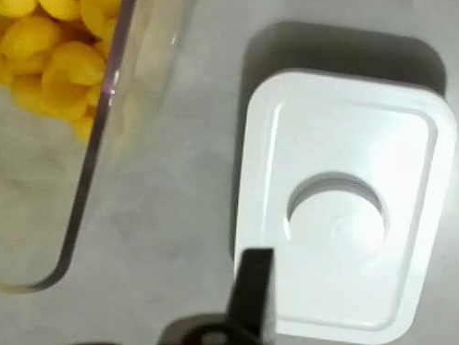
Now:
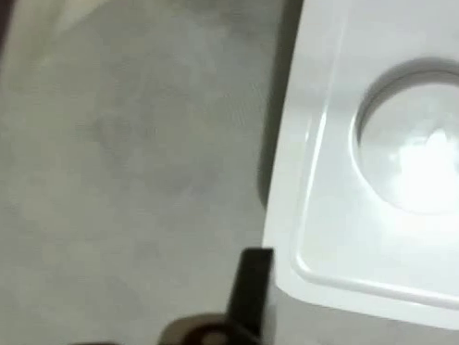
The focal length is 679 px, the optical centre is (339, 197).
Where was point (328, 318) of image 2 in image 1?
[289, 339]
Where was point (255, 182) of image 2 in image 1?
[226, 248]
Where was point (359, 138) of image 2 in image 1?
[288, 224]
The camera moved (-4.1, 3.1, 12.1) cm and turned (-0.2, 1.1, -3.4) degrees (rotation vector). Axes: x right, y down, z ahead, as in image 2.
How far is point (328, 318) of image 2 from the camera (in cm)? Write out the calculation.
In image 1: (289, 339)
Lens distortion: small
Corrected for the turn = (289, 339) rotated by (0.2, -1.1, 3.4) degrees = (268, 333)
Shift in x = 268 - 328 = -60 px
Pixels from centre = 268 - 339 = -71 px
Depth = (focal length * move right - pixels from centre * move ahead) / shift = (679 * (-4.1) - (-71) * 12.1) / (-60) = (-2783.9 - (-859.1)) / (-60) = -1924.8 / (-60) = 32.1 cm
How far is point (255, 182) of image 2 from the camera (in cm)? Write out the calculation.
In image 1: (226, 248)
Lens distortion: small
Corrected for the turn = (226, 248) rotated by (0.2, -1.1, 3.4) degrees = (210, 239)
Shift in y = 239 - 182 = 57 px
Pixels from centre = 239 - 197 = 42 px
Depth = (focal length * move down - pixels from centre * move ahead) / shift = (679 * 3.1 - 42 * 12.1) / 57 = (2104.9 - 508.2) / 57 = 1596.7 / 57 = 28.0 cm
